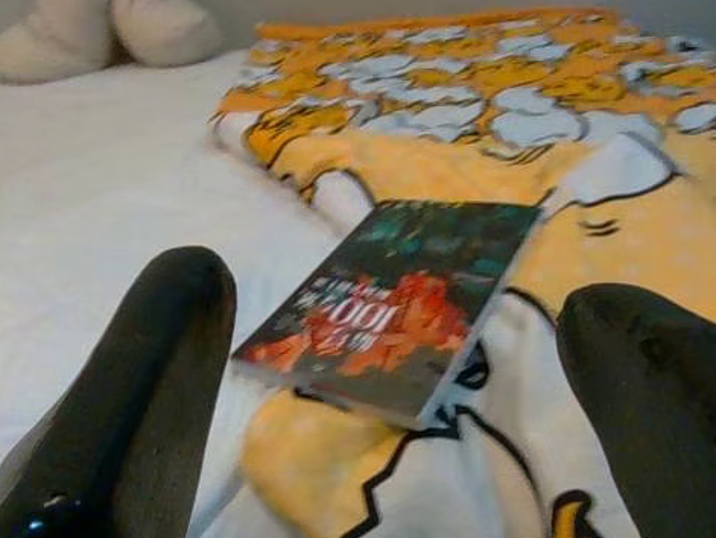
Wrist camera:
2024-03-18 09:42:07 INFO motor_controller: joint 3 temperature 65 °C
<question>Answer this for the image: the spot at (684, 275) closer to the camera than the spot at (658, 400)? Answer in JSON.</question>
<answer>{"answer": false}</answer>
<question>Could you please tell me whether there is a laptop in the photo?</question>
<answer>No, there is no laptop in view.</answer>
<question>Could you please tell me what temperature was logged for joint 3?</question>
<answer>The logged temperature for joint 3 was 65 °C.</answer>
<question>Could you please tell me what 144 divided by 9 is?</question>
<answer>It is 16</answer>
<question>What's the z-distance of the book near (392, 300) from the camera, in cm? Answer in JSON.</question>
<answer>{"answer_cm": 39.1}</answer>
<question>Looking at this photo, what's the depth of the spot at (484, 187), in cm? Answer in JSON.</question>
<answer>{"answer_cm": 49.1}</answer>
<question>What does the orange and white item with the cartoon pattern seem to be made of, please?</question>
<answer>It seems to be made of soft fabric.</answer>
<question>Please give distance of the spot at (304, 537) from the book near (392, 300). Measure in cm. Answer in JSON.</question>
<answer>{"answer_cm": 14.8}</answer>
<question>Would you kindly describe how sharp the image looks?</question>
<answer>Somewhat blurry and soft</answer>
